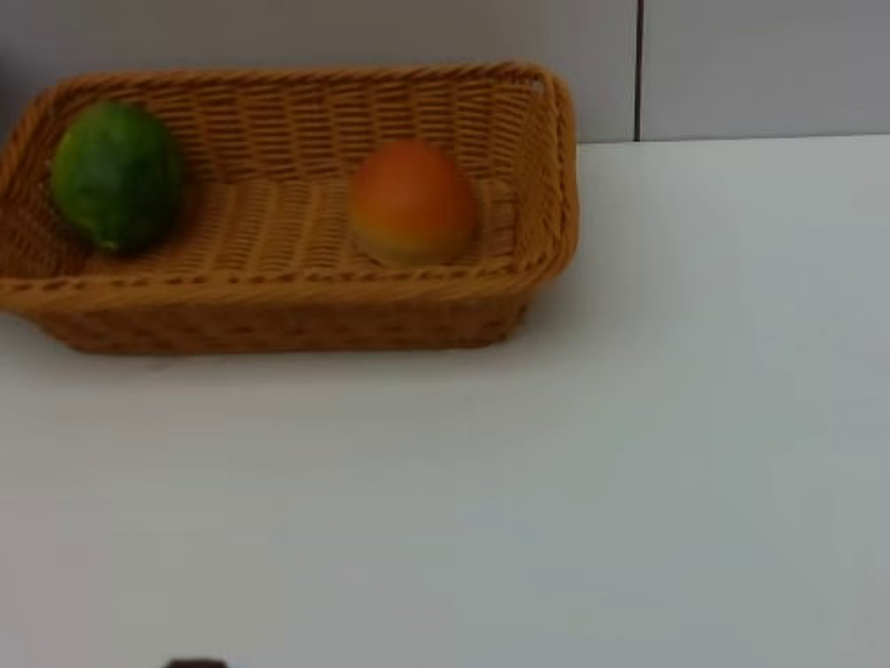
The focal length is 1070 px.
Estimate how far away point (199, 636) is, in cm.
42.9
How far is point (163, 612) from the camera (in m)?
0.438
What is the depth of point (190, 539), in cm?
46.4
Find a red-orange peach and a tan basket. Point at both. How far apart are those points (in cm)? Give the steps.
Red-orange peach: pixel (412, 213), depth ≈ 54.1 cm
Tan basket: pixel (254, 163), depth ≈ 62.5 cm
Gap in the image plane ≈ 11.3 cm
Depth gap = 62.5 − 54.1 = 8.4 cm
Straight-line distance = √(gap in the image plane² + depth gap²) = √(11.3² + 8.4²) = 14.1 cm
